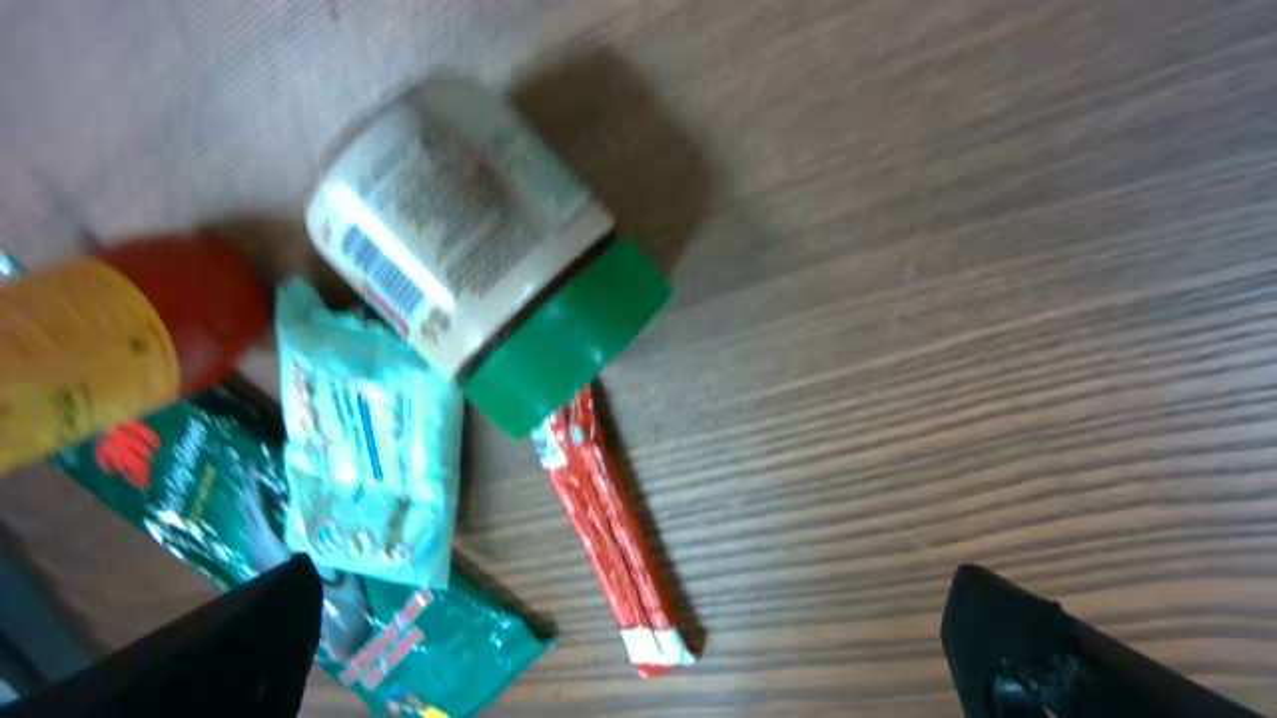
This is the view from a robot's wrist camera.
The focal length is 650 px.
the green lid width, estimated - 2.3 cm
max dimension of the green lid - 6.0 cm
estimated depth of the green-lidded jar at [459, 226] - 15.6 cm
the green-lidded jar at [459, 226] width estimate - 8.4 cm
